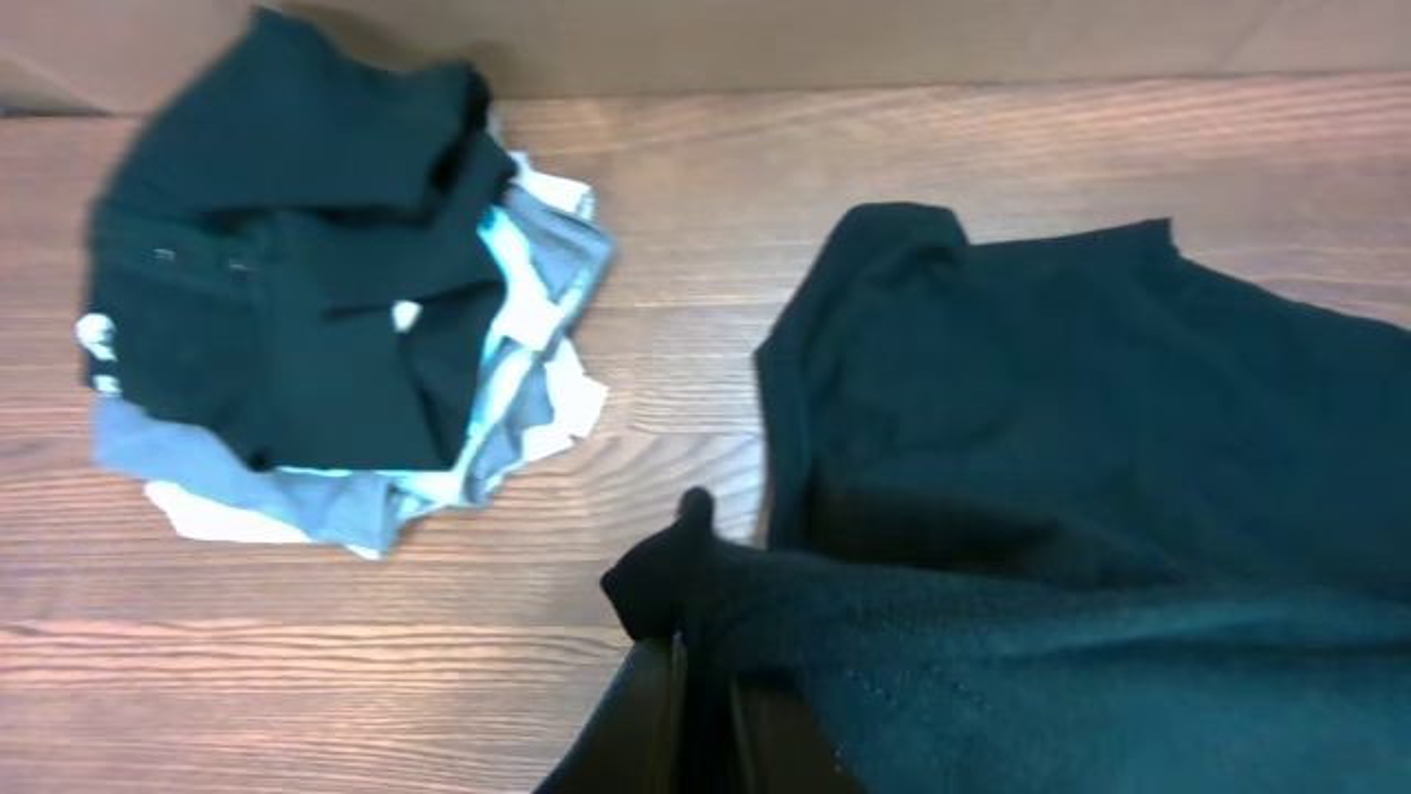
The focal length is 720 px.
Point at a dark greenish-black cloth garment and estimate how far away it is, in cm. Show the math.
Location: (305, 186)
Opposite edges: (242, 458), (350, 60)
Apparent span = √((350 − 242)² + (458 − 60)²) = 412 px
True span ≈ 20.4 cm
Distance from the camera = focal length × true span ÷ apparent span = 720 × 20.4 ÷ 412 = 35.7 cm
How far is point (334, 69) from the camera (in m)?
0.345
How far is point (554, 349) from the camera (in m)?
0.460
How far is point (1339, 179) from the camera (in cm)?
49.3
